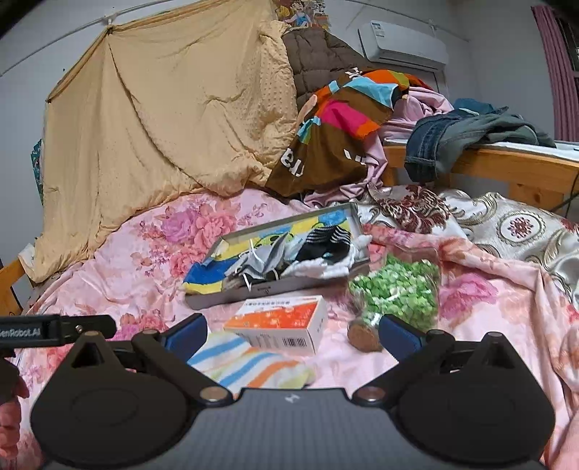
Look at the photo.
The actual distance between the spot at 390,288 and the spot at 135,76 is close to 51.5 in.
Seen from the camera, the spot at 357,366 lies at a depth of 11.2 in.
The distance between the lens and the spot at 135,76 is 34.1 in.
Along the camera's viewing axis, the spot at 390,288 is 13.4 in out.
